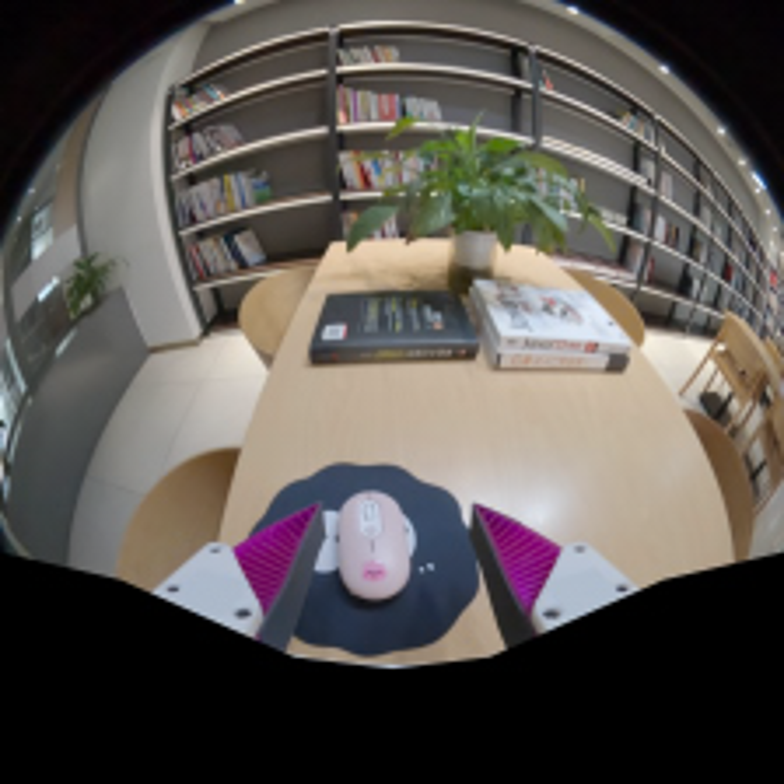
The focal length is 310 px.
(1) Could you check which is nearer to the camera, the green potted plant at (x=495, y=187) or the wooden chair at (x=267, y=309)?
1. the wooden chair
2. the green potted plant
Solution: 2. the green potted plant
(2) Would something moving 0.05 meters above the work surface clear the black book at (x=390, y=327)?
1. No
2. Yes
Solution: 2. Yes
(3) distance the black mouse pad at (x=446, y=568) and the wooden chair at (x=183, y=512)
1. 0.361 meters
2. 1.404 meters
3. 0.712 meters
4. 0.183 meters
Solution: 1. 0.361 meters
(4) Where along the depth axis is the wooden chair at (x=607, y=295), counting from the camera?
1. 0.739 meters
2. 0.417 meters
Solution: 1. 0.739 meters
